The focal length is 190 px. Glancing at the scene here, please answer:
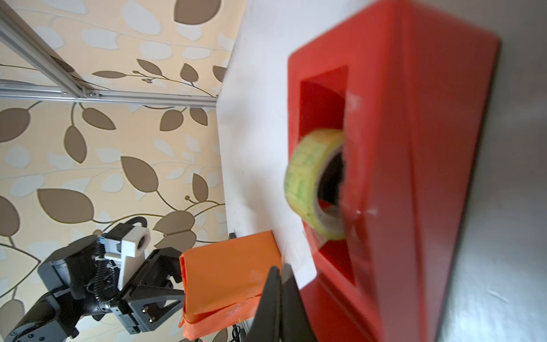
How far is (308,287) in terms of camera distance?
77 millimetres

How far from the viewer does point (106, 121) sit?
65.6cm

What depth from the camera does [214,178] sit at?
2.615 ft

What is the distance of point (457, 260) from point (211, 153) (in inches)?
31.65

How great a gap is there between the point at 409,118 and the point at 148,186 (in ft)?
2.689

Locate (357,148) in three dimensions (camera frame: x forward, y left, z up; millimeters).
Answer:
(62, -25, 5)

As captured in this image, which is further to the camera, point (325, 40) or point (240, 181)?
point (240, 181)

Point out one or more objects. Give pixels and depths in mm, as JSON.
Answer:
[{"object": "yellowish tape roll", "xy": [310, 183], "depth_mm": 71}, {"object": "red tape dispenser", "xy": [414, 177], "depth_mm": 67}]

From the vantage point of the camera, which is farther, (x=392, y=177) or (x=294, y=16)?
(x=294, y=16)

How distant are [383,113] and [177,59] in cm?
63.8

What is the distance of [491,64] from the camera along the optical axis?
0.072 metres

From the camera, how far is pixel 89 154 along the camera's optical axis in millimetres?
628

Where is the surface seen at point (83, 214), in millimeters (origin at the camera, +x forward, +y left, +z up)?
(608, 624, -142)

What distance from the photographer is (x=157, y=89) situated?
67.7 cm

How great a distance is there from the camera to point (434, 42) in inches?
2.24

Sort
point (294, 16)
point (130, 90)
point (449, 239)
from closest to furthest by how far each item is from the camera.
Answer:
point (449, 239), point (294, 16), point (130, 90)

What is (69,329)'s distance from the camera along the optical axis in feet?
0.959

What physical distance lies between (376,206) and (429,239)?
39 millimetres
